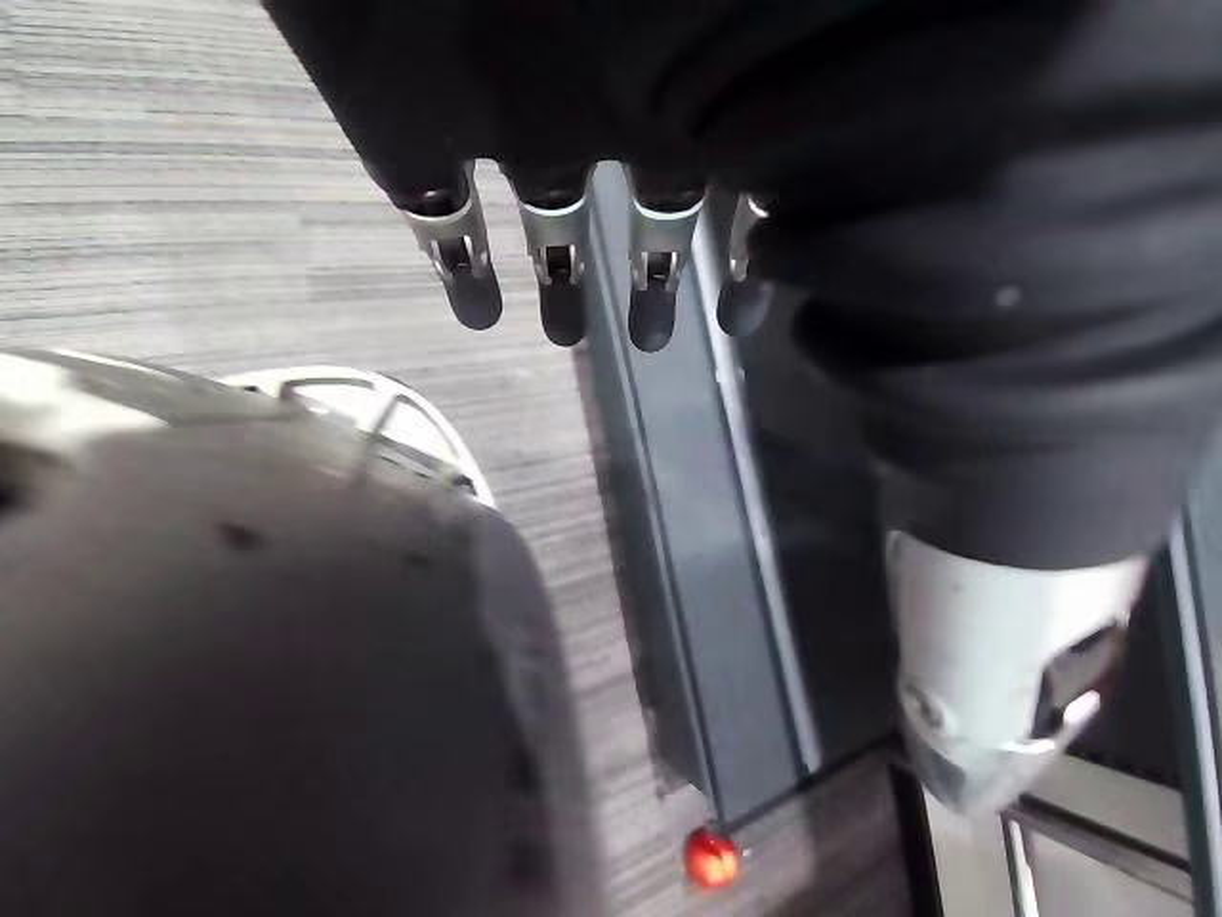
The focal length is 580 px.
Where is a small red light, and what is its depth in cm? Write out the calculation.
Position in the image: (711, 854)
Edges: (686, 859), (739, 859)
Size in the image = 739 − 686 = 53 px
Physical size ≈ 6.3 cm
Depth = focal length × physical size / size in the image = 580 × 6.3 / 53 = 68.9 cm
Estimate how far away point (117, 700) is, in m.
0.08
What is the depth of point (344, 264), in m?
0.58
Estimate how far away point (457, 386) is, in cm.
61.4
